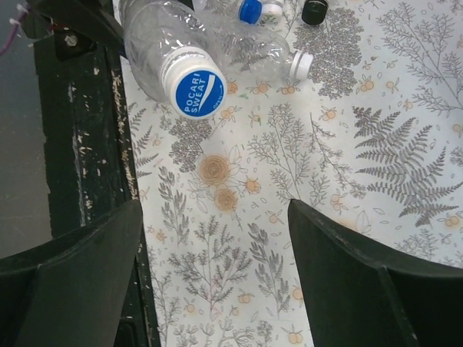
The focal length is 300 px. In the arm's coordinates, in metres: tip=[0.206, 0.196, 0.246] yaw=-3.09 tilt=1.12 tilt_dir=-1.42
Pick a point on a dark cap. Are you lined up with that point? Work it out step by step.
Dark cap: pixel (315, 8)
Going straight down, the gripper lands at: (253, 227)
Gap right in the picture ≈ 0.086 m
Gap up in the picture ≈ 0.265 m
Picture right, in the arm's axes = (cos(yaw), sin(yaw)) = (cos(-3.09), sin(-3.09)) = (-0.999, -0.052)
Picture up, in the arm's axes = (-sin(yaw), cos(yaw)) = (0.052, -0.999)
Move = gap right × picture right + gap up × picture up = 0.086 × (-0.999, -0.052) + 0.265 × (0.052, -0.999) = (-0.072, -0.269) m
New position = tip + move = (0.206, 0.196) + (-0.072, -0.269) = (0.134, -0.073) m
Distance to move = √((-0.072)² + (-0.269)²) = 0.278 m
Lined up (within 0.02 m)? 0.278 ≥ 0.02, so no
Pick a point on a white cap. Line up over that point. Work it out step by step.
White cap: pixel (194, 81)
Going straight down, the gripper lands at: (253, 227)
Gap right in the picture ≈ -0.005 m
Gap up in the picture ≈ 0.055 m
Picture right, in the arm's axes = (cos(yaw), sin(yaw)) = (cos(-3.09), sin(-3.09)) = (-0.999, -0.052)
Picture up, in the arm's axes = (-sin(yaw), cos(yaw)) = (0.052, -0.999)
Move = gap right × picture right + gap up × picture up = -0.005 × (-0.999, -0.052) + 0.055 × (0.052, -0.999) = (0.008, -0.055) m
New position = tip + move = (0.206, 0.196) + (0.008, -0.055) = (0.214, 0.141) m
Distance to move = √(0.008² + (-0.055)²) = 0.056 m
Lined up already (within 0.02 m)? 0.056 ≥ 0.02, so no
